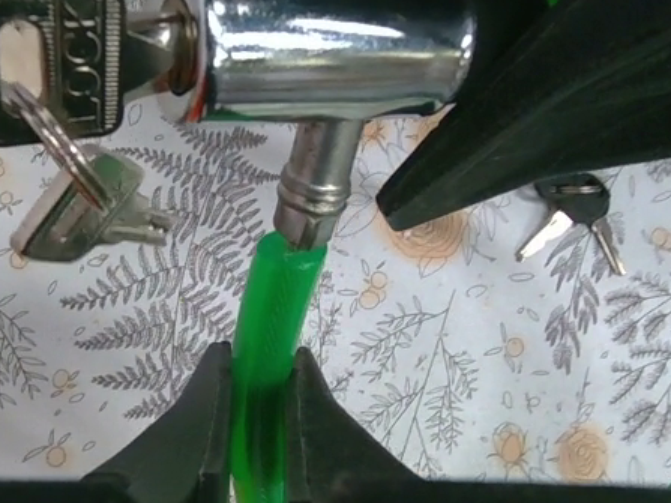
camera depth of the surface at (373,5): 8.3 centimeters
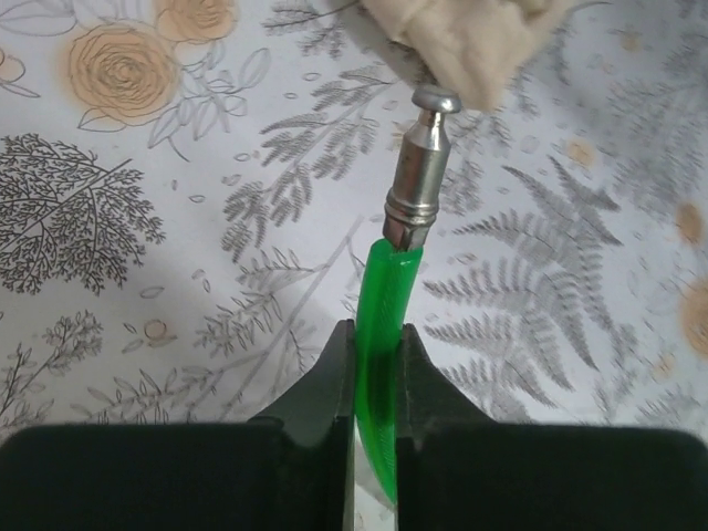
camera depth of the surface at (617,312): 23.6 centimeters
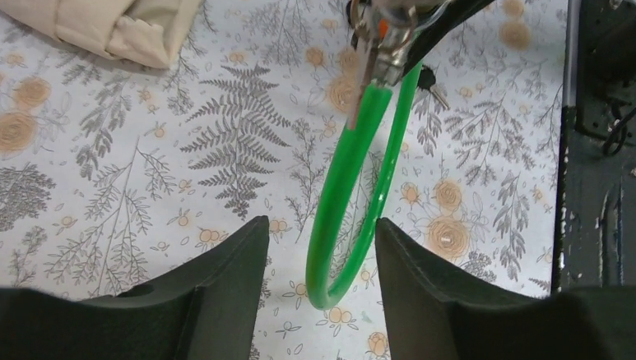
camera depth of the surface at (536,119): 37.9 centimeters
